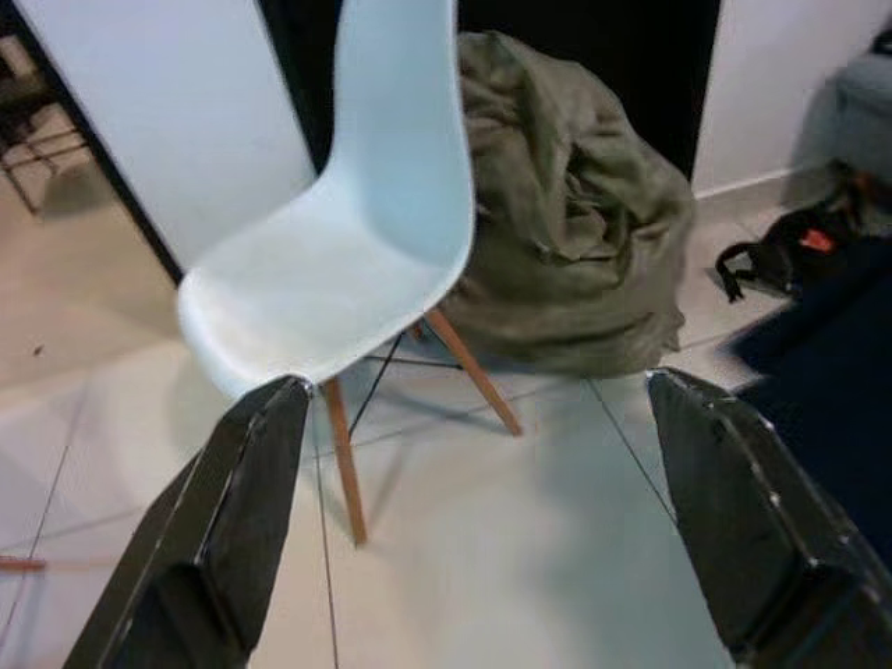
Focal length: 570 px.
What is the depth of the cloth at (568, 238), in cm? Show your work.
Real size ≈ 54.0 cm
Edge pixels: (560, 371), (580, 66)
Apparent size = √((580 − 560)² + (371 − 66)²) = 306 px
Depth = focal length × real size / apparent size = 570 × 54.0 / 306 = 100.6 cm
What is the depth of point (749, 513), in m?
0.076
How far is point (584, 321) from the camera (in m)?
0.971
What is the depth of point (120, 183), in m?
0.964
